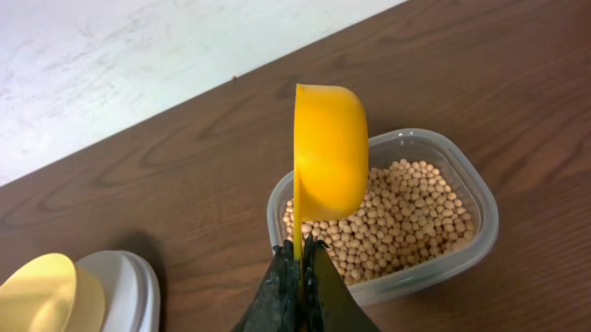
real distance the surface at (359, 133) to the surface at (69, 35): 481 mm
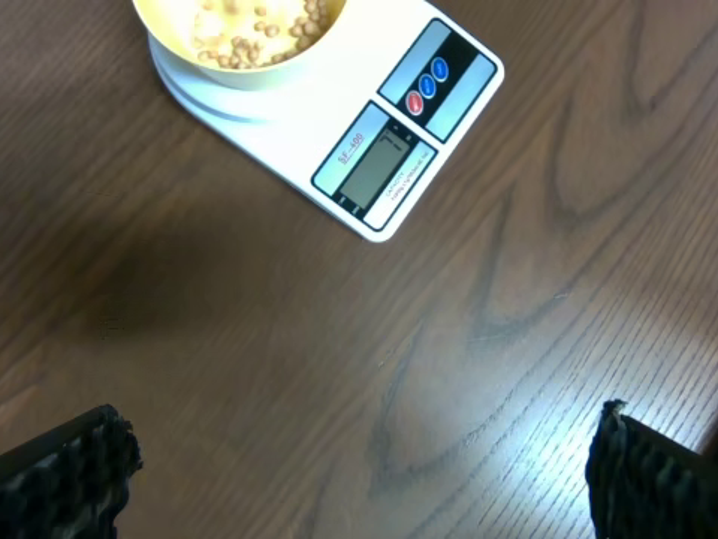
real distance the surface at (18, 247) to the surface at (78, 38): 150 mm
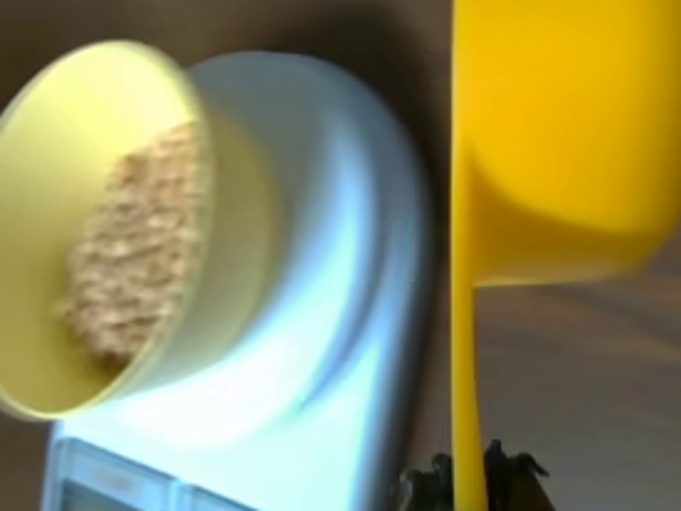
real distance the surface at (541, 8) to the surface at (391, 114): 211 mm
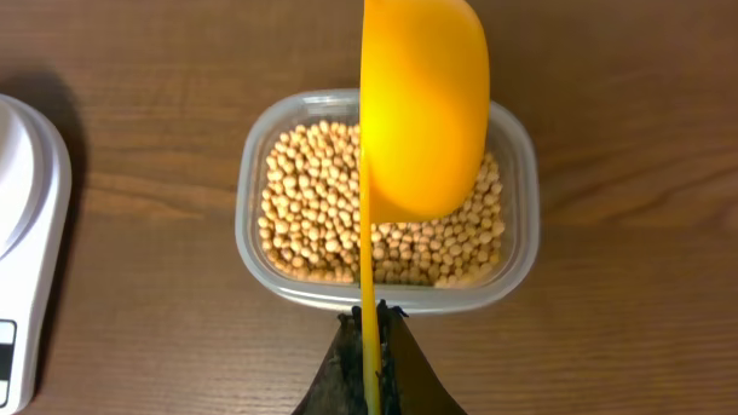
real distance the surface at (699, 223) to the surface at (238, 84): 348 mm
